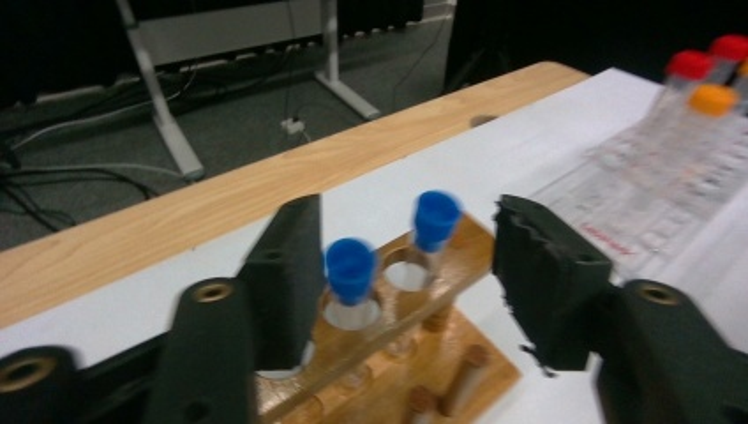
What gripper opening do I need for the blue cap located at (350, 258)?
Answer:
About 1.4 cm
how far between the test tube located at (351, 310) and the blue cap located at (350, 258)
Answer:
About 2.2 cm
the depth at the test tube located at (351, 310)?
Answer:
About 12.9 cm
